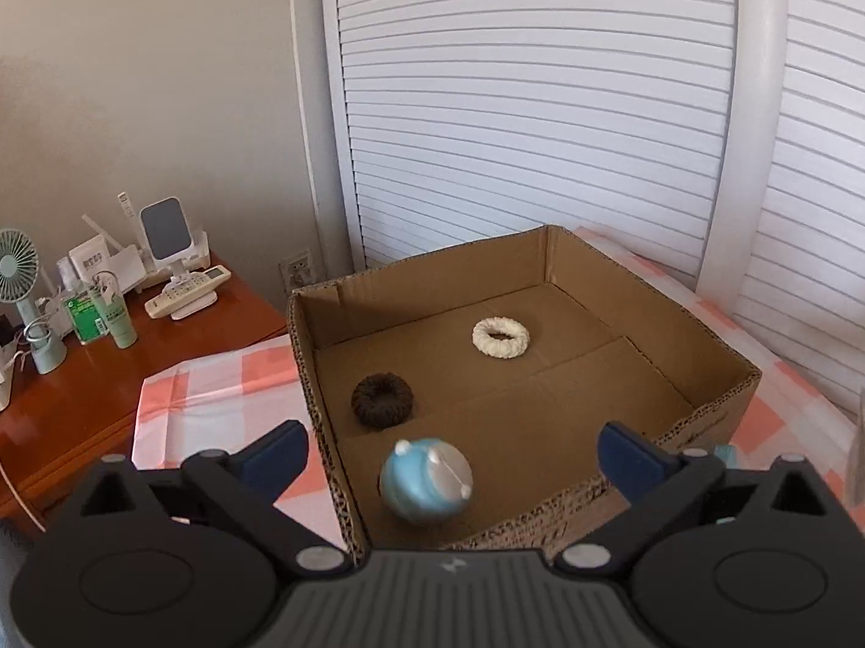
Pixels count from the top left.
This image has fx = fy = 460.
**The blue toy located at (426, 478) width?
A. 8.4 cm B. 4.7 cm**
B. 4.7 cm

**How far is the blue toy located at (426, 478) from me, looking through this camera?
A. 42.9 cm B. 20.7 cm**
B. 20.7 cm

